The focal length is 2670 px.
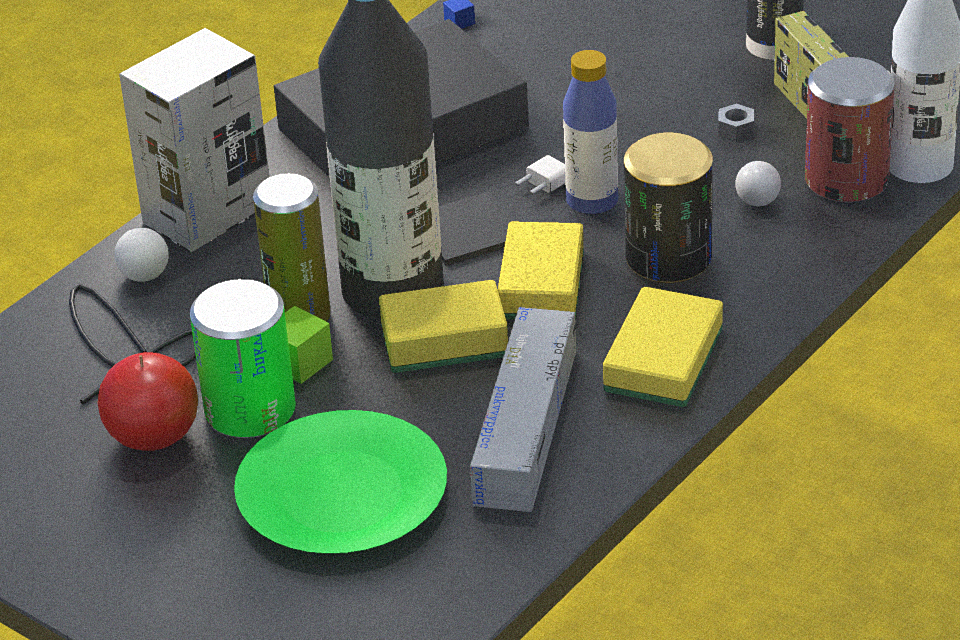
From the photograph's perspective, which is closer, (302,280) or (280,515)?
(280,515)

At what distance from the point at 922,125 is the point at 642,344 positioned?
35.9 centimetres

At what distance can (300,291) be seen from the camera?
7.244ft

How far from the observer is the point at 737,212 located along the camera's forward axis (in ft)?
7.697

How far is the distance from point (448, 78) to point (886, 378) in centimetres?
129.2

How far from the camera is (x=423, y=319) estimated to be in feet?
7.195

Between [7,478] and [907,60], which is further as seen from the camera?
[907,60]

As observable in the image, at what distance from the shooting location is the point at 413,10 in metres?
4.344

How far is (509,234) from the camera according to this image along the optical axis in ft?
7.496

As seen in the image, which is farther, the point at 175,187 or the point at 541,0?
the point at 541,0

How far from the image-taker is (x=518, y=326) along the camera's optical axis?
2.167 meters

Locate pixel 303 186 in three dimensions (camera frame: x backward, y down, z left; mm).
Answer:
(-2178, -109, 144)

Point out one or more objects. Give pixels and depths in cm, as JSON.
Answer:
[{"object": "charger", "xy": [544, 175], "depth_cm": 237.4}]

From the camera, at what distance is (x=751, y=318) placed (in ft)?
7.313

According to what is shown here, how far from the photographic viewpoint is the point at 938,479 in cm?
340.3

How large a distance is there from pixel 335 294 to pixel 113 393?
0.857ft

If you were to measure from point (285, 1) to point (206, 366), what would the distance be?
235.2 centimetres

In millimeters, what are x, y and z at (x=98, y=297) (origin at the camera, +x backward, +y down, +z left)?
(-2288, -19, 327)
